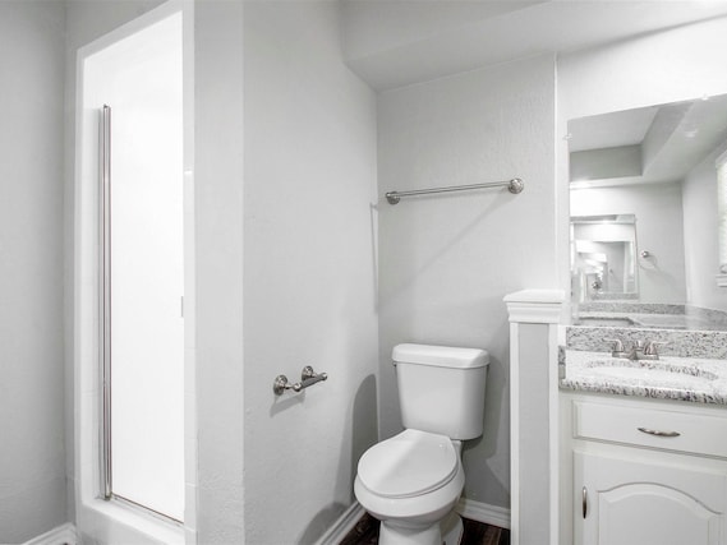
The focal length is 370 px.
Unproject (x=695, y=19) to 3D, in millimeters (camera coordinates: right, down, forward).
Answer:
(1321, -1005, 1408)

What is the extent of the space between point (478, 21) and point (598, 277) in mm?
1221

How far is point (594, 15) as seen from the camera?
139cm

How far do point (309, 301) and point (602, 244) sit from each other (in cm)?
135

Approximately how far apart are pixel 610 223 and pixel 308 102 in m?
1.43

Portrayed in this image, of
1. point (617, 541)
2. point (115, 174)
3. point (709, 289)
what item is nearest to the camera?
point (617, 541)

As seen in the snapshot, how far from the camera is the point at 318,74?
5.09 feet

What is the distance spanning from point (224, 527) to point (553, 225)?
1717 millimetres

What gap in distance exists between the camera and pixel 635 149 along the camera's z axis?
62.3 inches

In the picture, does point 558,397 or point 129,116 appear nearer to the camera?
point 558,397

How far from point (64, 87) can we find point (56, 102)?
81 millimetres

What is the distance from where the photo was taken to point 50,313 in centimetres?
162

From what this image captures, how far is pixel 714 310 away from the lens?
57.3 inches

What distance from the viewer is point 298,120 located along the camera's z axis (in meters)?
1.43

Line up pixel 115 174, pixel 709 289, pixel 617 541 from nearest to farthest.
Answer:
pixel 617 541, pixel 709 289, pixel 115 174

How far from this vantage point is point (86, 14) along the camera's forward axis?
160 cm

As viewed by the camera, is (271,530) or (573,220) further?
(573,220)

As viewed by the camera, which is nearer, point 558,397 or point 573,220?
point 558,397

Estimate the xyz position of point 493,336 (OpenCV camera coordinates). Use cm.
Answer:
(63, 31, 174)

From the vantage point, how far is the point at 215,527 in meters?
1.22

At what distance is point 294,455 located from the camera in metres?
1.38

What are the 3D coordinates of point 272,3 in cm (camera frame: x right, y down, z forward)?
(-31, -94, 130)

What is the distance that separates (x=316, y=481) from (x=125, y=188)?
5.09ft
